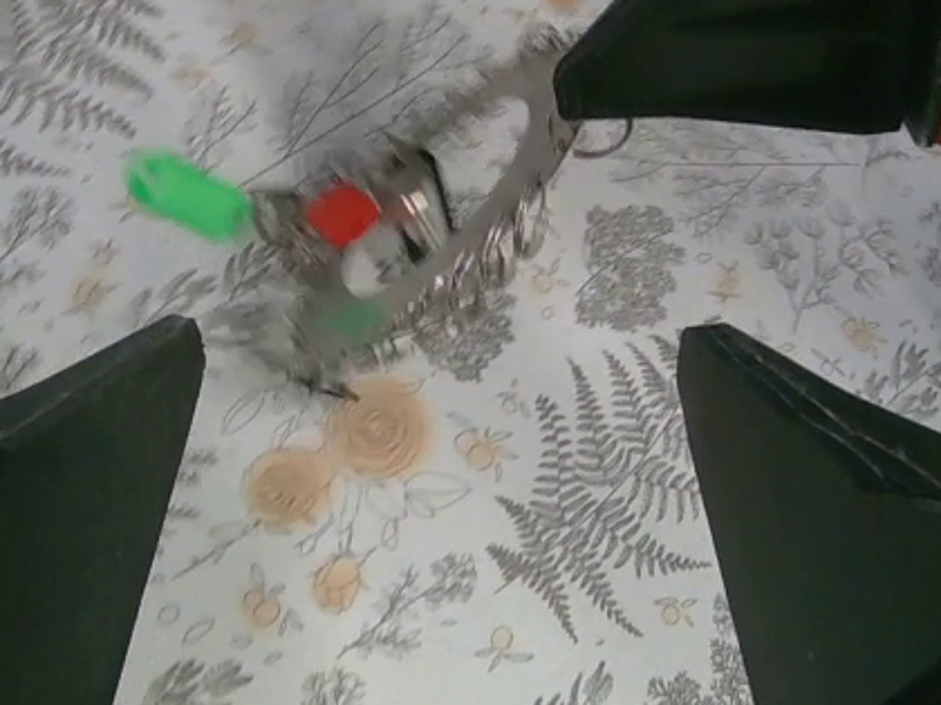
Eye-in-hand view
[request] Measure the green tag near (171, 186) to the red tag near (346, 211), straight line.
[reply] Approximately 7.0 centimeters
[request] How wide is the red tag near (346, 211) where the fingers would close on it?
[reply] Approximately 2.4 centimeters
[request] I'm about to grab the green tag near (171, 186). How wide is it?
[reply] Approximately 2.2 centimeters
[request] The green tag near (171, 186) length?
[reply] Approximately 5.3 centimeters
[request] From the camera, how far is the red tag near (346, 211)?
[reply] Approximately 33.4 centimeters
